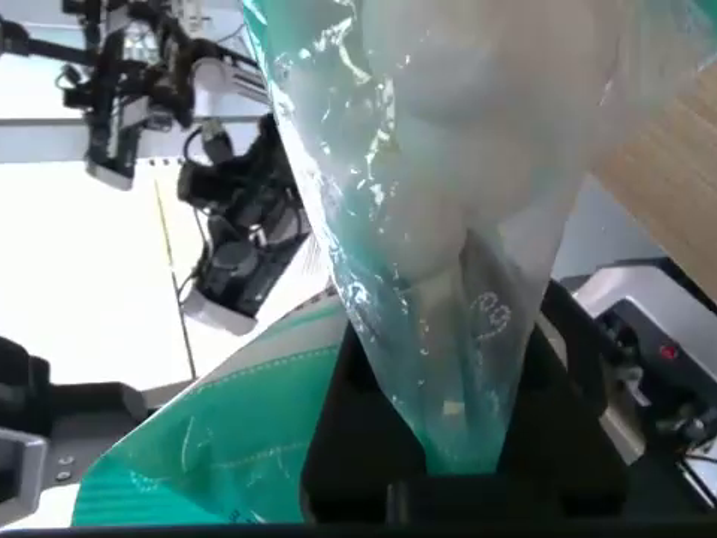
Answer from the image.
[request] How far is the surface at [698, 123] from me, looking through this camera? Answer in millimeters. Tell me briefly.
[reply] Somewhere near 321 millimetres.
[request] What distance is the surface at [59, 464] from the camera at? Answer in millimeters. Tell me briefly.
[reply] Roughly 362 millimetres from the viewpoint.
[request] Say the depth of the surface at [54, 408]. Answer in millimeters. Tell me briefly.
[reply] The depth is 349 millimetres.
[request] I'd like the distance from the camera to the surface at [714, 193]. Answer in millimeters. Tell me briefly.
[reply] Roughly 316 millimetres from the viewpoint.
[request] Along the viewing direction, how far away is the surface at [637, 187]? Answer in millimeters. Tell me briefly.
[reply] The depth is 368 millimetres.
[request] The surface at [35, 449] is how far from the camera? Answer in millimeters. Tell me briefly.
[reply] It's 340 millimetres away.
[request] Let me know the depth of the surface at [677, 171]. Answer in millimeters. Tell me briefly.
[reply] Close to 338 millimetres.
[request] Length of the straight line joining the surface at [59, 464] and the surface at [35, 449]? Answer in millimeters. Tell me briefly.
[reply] About 29 millimetres, straight-line.
